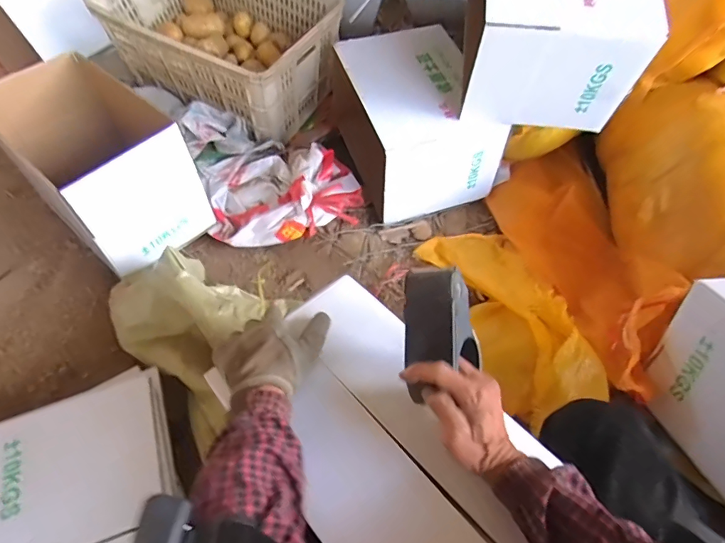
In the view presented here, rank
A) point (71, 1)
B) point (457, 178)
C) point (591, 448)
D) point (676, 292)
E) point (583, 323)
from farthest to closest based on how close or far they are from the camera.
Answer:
point (71, 1) → point (457, 178) → point (583, 323) → point (676, 292) → point (591, 448)

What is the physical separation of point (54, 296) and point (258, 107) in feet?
2.061

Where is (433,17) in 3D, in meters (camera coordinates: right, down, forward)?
(0.206, -0.735, 1.297)

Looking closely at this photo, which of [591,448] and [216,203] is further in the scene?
[216,203]

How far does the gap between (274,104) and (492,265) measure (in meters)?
0.666

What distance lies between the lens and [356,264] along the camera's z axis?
0.996 m

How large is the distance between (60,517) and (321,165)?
32.05 inches

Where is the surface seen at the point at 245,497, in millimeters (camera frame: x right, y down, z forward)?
(-96, 185, 368)

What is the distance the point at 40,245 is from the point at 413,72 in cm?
97.8

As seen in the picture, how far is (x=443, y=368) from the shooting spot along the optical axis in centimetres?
46.0

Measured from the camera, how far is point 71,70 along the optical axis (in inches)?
39.33

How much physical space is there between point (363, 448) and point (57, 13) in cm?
143.8

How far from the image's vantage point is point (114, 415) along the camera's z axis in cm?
74.2

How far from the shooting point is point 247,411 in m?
0.452

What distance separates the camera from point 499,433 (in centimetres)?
44.9

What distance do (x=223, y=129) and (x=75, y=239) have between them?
1.486 feet

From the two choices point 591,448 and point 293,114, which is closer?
point 591,448

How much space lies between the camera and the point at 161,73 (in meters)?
1.226

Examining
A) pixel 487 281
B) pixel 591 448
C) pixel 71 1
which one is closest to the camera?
pixel 591 448

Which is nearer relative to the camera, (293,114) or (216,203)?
(216,203)

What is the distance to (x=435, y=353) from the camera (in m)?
0.476

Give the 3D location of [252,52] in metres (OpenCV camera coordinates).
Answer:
(-0.304, -0.606, 1.238)

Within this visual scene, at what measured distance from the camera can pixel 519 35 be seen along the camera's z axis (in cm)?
75.8
